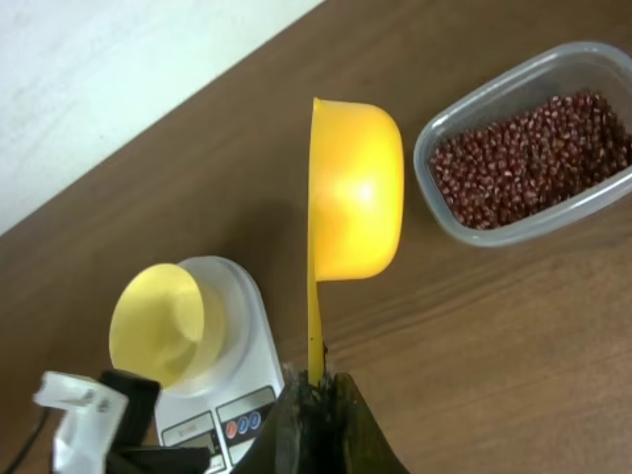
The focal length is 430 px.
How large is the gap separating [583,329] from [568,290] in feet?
0.101

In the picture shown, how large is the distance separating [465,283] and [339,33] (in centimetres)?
34.0

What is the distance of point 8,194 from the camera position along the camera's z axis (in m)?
0.677

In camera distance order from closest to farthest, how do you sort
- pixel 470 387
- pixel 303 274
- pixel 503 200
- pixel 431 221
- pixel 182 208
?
1. pixel 503 200
2. pixel 470 387
3. pixel 431 221
4. pixel 303 274
5. pixel 182 208

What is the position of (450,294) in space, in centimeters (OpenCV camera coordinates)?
(11.6, 4.9, 36.3)

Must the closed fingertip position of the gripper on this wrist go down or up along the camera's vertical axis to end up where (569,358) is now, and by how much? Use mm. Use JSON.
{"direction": "down", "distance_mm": 55}

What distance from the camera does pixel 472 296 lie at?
354mm

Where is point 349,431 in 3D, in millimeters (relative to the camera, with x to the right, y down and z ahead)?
(5, 30, 66)

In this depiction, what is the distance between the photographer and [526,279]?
339 mm

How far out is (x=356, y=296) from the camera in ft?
1.327

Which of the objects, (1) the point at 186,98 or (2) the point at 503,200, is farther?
(1) the point at 186,98

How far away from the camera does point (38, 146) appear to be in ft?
2.018

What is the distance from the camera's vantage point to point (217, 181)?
0.539 metres

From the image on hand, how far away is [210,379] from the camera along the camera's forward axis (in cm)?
41.0

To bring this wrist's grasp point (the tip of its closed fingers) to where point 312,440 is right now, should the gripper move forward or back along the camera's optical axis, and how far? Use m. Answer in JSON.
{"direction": "back", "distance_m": 0.025}

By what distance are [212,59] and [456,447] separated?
0.531 metres

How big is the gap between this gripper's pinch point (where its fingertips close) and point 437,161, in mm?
273

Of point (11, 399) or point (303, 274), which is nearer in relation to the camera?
point (303, 274)

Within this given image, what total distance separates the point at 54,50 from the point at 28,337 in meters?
0.403

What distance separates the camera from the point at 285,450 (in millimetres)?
61

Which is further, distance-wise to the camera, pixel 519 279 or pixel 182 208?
pixel 182 208

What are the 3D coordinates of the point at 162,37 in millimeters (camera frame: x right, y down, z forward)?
(-188, -245, 526)

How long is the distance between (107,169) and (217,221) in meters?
0.261

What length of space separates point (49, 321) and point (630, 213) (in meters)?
0.704

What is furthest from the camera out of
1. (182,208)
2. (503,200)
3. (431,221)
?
(182,208)

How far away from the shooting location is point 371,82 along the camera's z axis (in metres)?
0.471

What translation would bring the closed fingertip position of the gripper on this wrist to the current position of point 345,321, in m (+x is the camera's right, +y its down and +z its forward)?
(0.026, 0.045, 0.308)
